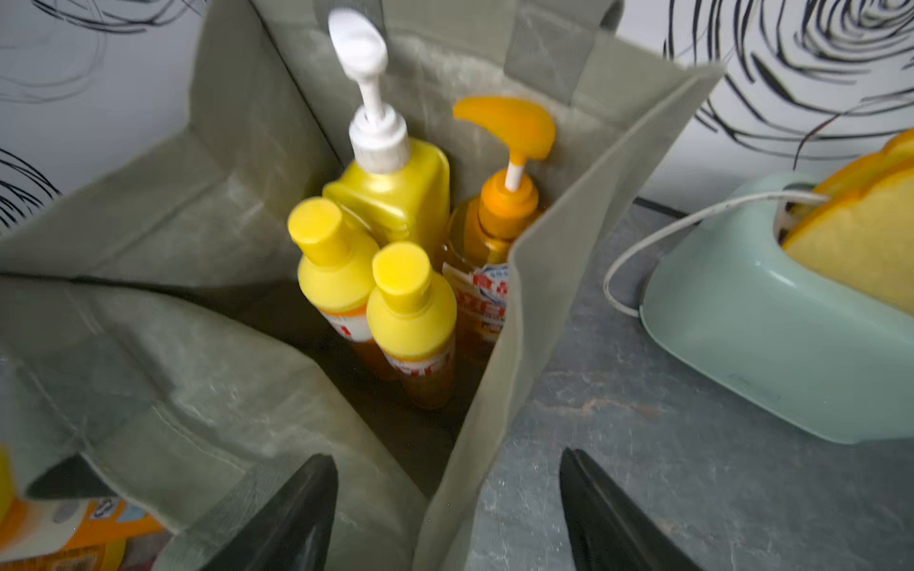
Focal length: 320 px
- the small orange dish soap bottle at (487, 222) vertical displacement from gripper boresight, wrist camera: Up: 3.1 centimeters.
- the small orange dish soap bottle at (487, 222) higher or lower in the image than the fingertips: Higher.
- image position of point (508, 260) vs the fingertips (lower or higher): Higher.
